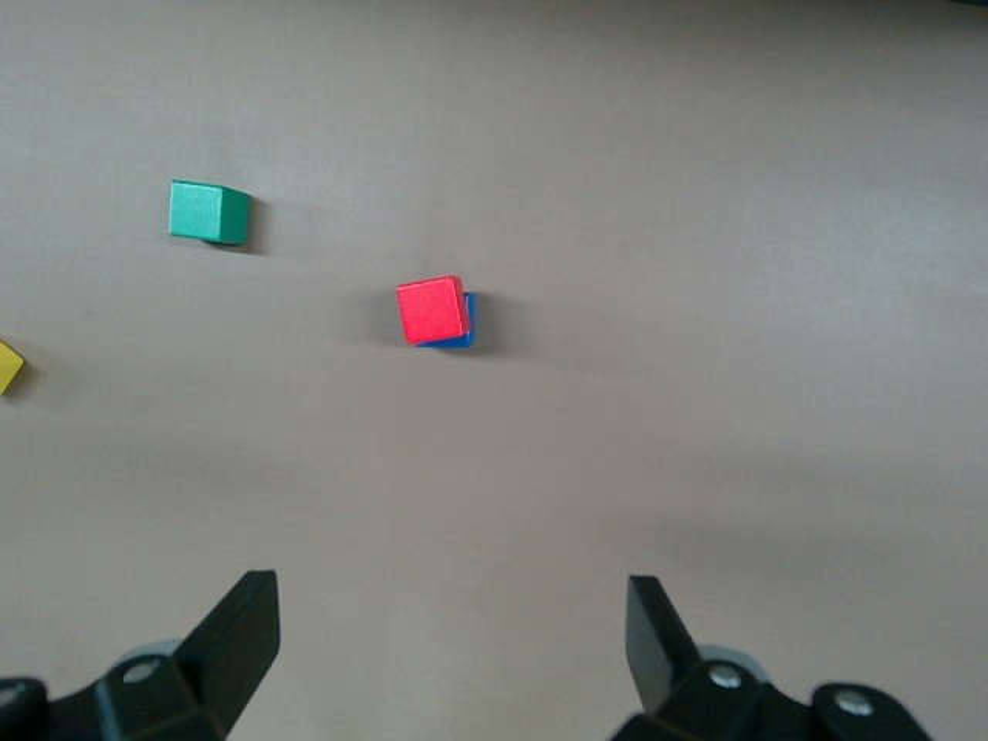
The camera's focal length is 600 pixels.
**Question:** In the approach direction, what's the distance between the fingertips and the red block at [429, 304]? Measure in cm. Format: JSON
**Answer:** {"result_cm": 33.6}

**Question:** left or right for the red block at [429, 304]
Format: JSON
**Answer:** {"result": "left"}

